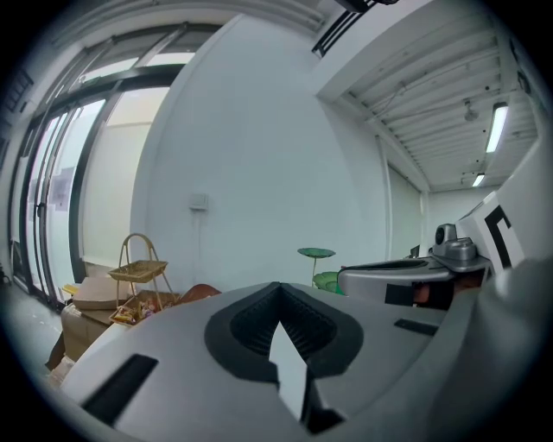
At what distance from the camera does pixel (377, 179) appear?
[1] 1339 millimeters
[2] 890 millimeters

1

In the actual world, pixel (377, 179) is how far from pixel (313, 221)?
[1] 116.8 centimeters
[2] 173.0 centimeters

1

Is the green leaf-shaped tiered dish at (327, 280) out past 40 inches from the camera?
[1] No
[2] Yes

1

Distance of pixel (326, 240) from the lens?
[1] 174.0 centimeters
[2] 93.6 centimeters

2

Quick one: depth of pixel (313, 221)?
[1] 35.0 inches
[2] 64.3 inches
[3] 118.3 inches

1

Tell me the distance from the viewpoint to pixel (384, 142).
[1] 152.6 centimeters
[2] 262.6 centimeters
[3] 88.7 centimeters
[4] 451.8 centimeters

1

